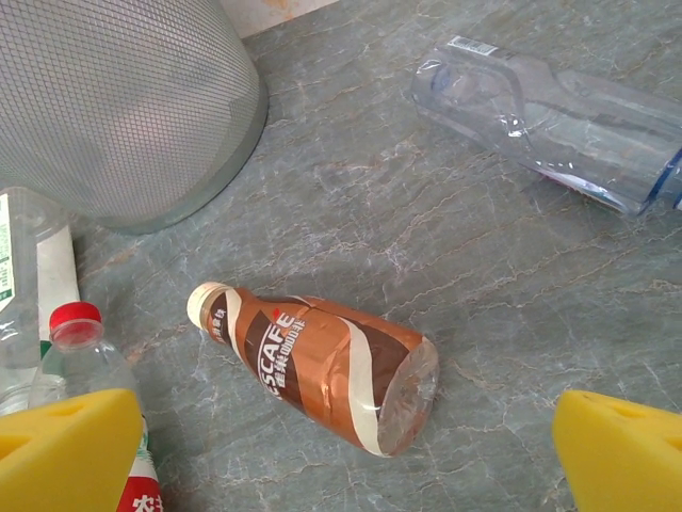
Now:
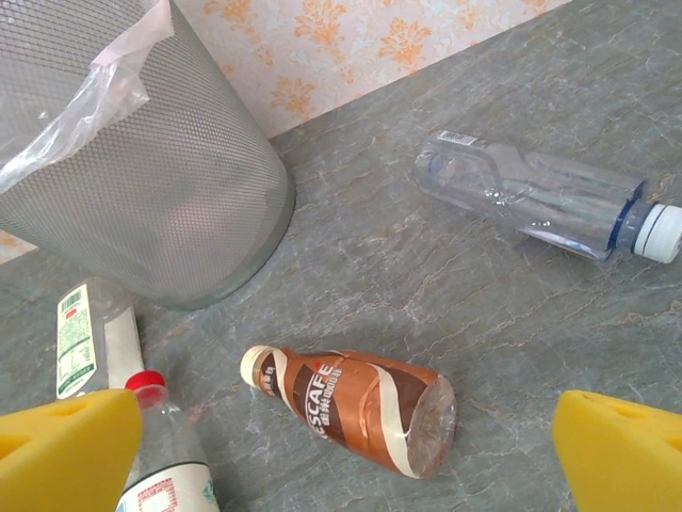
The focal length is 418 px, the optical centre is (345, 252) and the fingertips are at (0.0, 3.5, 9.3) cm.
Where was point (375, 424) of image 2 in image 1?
[341, 393]
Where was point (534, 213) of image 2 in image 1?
[557, 149]
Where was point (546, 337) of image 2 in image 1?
[551, 300]
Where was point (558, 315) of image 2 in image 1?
[569, 274]
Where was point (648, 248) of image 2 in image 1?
out of view
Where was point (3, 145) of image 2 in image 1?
out of view
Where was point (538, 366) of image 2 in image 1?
[539, 333]
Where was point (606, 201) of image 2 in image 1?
[657, 139]
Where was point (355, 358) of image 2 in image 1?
[322, 309]
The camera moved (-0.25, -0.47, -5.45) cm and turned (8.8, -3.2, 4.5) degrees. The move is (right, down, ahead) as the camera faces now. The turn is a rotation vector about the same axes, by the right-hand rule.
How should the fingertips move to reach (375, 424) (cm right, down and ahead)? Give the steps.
In image 1: (341, 393)
Lens distortion: small
Corrected for the turn = (341, 393) rotated by (-8.8, 3.2, -4.5) degrees = (379, 468)
Disparity in y = 468 - 424 = 44 px
Pixels from centre = 468 - 252 = 216 px
Depth = (focal length * move down - pixels from centre * move ahead) / disparity = (418 * (-0.47) - 216 * (-5.45)) / 44 = (-196.46 - (-1177.2)) / 44 = 980.74 / 44 = 22.3 cm
Right of the camera = (x - centre x) * depth / focal length = (375 - 345) * 22.3 / 418 = 1.6 cm
Down from the camera = (y - centre y) * depth / focal length = (424 - 252) * 22.3 / 418 = 9.2 cm
Offset = (right, down, depth) - fingertips = (1.6, 9.2, 22.3) - (0.0, 3.5, 9.3) = (1.6, 5.7, 13.0) cm
Between the fingers? no
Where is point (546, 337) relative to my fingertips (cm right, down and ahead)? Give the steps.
In image 1: (551, 300)
Lens distortion: small
Corrected for the turn = (551, 300) rotated by (-8.8, 3.2, -4.5) degrees = (593, 351)
Disparity in x = 593 - 546 = 47 px
Pixels from centre = 593 - 345 = 248 px
Depth = (focal length * move right - pixels from centre * move ahead) / disparity = (418 * (-0.25) - 248 * (-5.45)) / 47 = (-104.5 - (-1351.6)) / 47 = 1247.1 / 47 = 26.5 cm
Right of the camera = (x - centre x) * depth / focal length = (546 - 345) * 26.5 / 418 = 12.7 cm
Down from the camera = (y - centre y) * depth / focal length = (337 - 252) * 26.5 / 418 = 5.4 cm
Offset = (right, down, depth) - fingertips = (12.7, 5.4, 26.5) - (0.0, 3.5, 9.3) = (12.7, 1.9, 17.2) cm
Between the fingers? no
